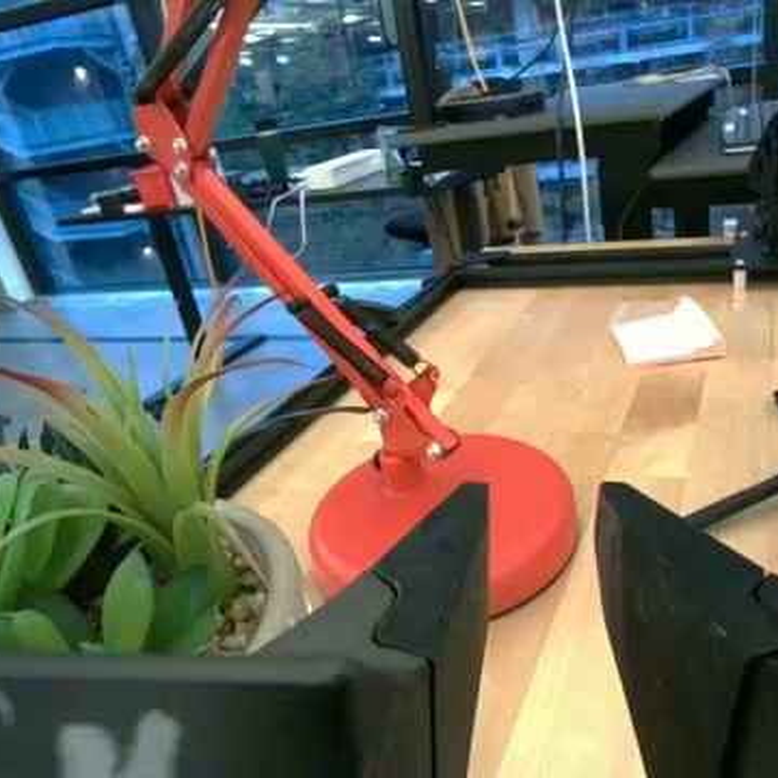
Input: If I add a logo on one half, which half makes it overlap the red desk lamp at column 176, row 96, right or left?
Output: Left.
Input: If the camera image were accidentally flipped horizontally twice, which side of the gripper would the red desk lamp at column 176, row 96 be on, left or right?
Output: Left.
